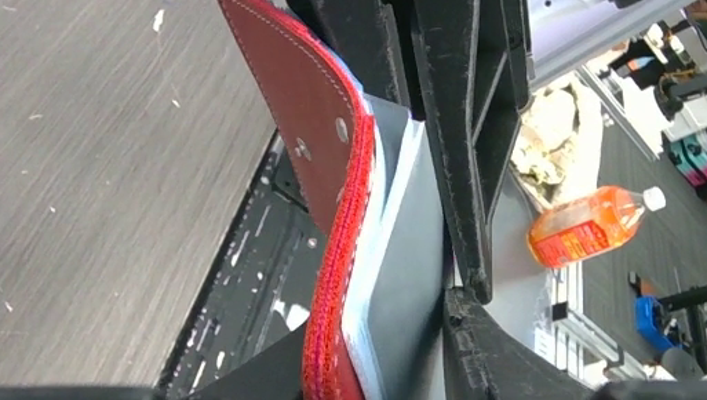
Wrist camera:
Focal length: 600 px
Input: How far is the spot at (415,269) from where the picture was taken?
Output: Along the camera's viewing axis, the spot at (415,269) is 12.1 cm out.
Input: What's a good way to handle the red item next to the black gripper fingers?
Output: Grip it gently but firmly, and keep its open side from tipping so that nothing inside slips out.
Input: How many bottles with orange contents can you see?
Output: There is one bottle with orange contents.
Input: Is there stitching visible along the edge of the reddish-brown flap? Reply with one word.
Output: Yes
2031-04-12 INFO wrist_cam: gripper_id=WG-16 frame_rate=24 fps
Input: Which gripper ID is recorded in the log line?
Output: The recorded gripper ID is WG-16.
